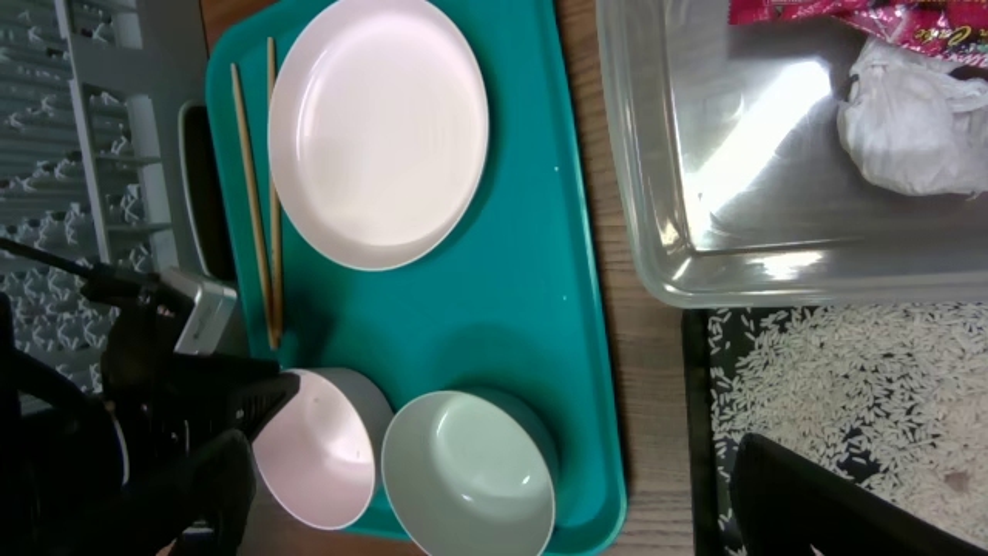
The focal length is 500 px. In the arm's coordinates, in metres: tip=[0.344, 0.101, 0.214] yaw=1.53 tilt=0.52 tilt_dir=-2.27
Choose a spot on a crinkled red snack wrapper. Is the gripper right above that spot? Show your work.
Crinkled red snack wrapper: at (934, 28)
Where the gripper would land: (645, 295)
Gap right in the picture ≈ 0.110 m
Gap up in the picture ≈ 0.121 m
Picture right, in the arm's axes = (cos(yaw), sin(yaw)) = (cos(1.53), sin(1.53)) = (0.041, 0.999)
Picture up, in the arm's axes = (-sin(yaw), cos(yaw)) = (-0.999, 0.041)
Move = gap right × picture right + gap up × picture up = 0.110 × (0.041, 0.999) + 0.121 × (-0.999, 0.041) = (-0.116, 0.115) m
Target = tip + move = (0.344, 0.101) + (-0.116, 0.115) = (0.228, 0.216) m
Length of the move = √((-0.116)² + 0.115²) = 0.163 m
Lined up (within 0.02 m)? 0.163 ≥ 0.02, so no
